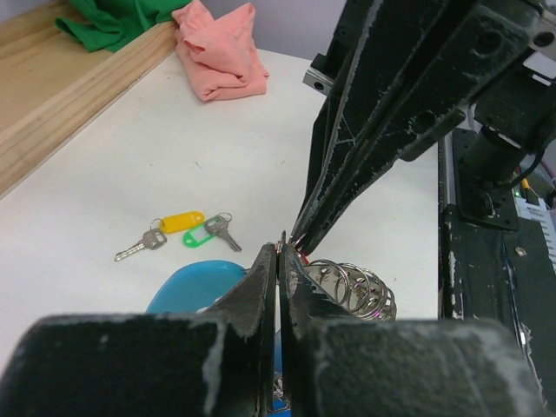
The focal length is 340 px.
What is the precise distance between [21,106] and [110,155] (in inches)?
7.05

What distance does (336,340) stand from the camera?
1.26 inches

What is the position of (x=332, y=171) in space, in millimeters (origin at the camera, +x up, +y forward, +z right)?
(15, 145, 21)

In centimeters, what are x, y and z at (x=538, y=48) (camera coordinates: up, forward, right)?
(5.6, 11.7, 8.9)

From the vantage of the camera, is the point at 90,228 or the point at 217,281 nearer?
the point at 217,281

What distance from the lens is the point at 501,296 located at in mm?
340

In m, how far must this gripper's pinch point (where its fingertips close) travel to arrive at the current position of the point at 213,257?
0.210

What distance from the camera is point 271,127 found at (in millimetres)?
502

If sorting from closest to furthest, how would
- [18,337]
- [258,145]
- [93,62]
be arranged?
[18,337] < [258,145] < [93,62]

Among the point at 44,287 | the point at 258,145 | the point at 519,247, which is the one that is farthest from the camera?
the point at 258,145

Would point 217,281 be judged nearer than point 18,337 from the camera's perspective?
Yes

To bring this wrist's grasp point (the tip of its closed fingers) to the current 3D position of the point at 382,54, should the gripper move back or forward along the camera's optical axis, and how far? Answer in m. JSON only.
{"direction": "back", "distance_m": 0.029}

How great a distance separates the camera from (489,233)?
39.5cm

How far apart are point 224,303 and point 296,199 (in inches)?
12.91

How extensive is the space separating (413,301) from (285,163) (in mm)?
230

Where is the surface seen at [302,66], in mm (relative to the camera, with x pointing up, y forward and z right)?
(269, 643, 37)

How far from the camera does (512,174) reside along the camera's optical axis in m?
0.431

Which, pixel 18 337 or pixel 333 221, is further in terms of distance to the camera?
pixel 18 337

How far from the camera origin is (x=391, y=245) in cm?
37.5

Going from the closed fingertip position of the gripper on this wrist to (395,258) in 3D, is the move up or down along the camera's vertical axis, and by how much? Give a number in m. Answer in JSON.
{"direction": "down", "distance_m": 0.035}

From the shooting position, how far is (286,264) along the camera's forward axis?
115 mm

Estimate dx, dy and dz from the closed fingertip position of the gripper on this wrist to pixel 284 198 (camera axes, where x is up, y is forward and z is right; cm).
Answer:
(3.1, 25.9, 0.4)

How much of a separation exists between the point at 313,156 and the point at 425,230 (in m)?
0.262

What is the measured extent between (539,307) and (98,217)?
463 mm

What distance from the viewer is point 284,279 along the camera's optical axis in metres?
0.102

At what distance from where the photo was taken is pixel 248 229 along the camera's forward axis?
1.220ft

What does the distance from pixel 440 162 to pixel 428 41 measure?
417 millimetres
